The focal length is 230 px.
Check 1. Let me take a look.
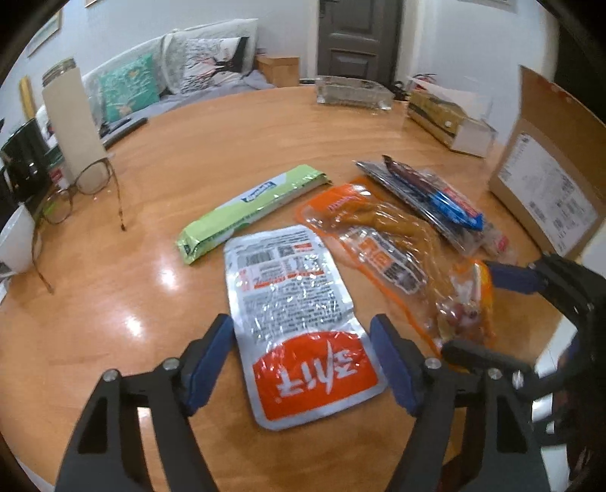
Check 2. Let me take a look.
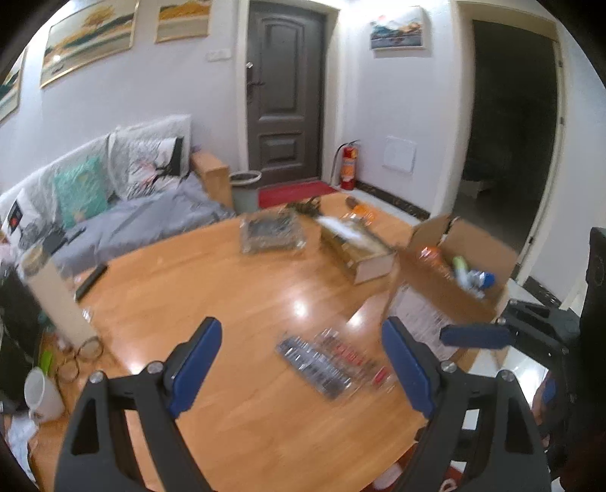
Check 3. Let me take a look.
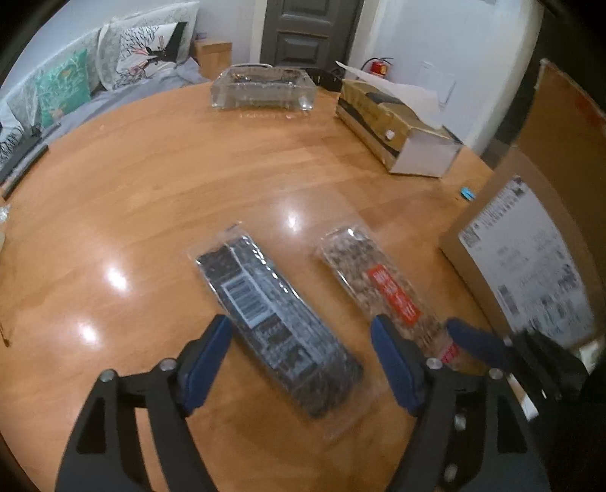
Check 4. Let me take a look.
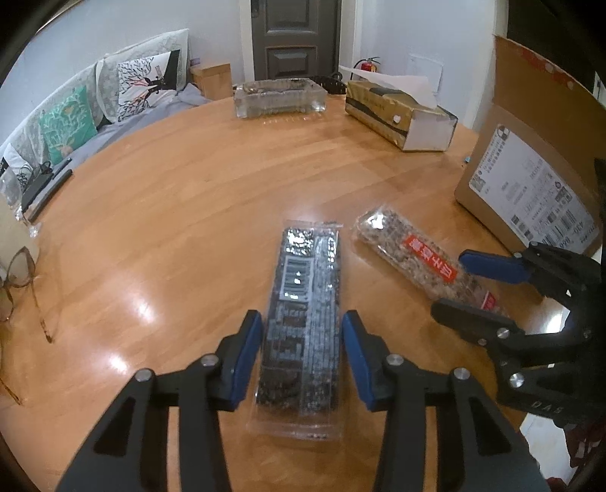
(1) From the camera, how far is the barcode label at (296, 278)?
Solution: 137 millimetres
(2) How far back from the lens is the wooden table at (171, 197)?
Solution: 203 millimetres
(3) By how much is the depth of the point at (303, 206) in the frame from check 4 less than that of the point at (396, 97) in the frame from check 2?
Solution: 1322 millimetres
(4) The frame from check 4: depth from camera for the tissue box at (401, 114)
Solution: 227 millimetres
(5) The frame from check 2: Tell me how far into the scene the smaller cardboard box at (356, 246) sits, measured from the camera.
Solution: 455 millimetres
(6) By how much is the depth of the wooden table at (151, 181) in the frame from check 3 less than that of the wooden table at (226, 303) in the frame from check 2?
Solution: 235 millimetres
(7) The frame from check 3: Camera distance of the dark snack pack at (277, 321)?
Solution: 122 millimetres
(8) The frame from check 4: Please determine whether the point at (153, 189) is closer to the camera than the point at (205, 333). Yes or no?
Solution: no
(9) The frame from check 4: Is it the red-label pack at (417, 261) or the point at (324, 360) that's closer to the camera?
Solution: the point at (324, 360)
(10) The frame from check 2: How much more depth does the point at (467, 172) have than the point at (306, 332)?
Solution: 2145 millimetres
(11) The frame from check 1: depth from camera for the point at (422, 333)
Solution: 121 millimetres
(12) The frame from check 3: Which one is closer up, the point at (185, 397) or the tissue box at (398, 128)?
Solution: the point at (185, 397)
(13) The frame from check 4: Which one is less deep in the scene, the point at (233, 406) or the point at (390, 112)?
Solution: the point at (233, 406)
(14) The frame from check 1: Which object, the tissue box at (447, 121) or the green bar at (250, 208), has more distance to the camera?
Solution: the tissue box
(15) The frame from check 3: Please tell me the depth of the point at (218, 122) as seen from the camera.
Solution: 252 millimetres
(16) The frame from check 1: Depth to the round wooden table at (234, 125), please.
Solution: 310 millimetres
